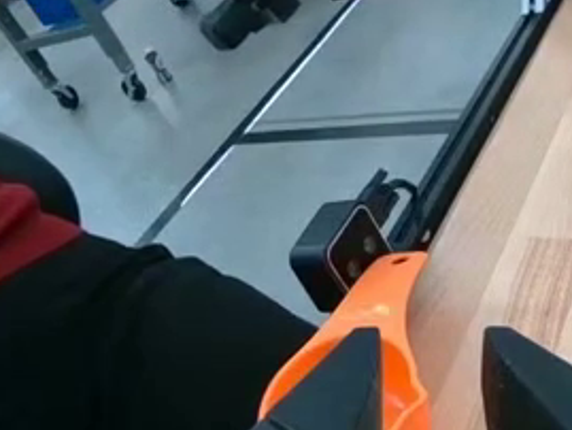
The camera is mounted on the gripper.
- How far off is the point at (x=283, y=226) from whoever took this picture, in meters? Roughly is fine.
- Around 1.99 meters.
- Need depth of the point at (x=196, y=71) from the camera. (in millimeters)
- Around 3292 millimeters.
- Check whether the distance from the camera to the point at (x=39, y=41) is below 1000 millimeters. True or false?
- False.
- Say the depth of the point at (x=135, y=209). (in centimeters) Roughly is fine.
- Around 245 centimeters.
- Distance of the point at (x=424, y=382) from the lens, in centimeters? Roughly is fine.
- Around 32 centimeters.
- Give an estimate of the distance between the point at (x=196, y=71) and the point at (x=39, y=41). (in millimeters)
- Around 777 millimeters.
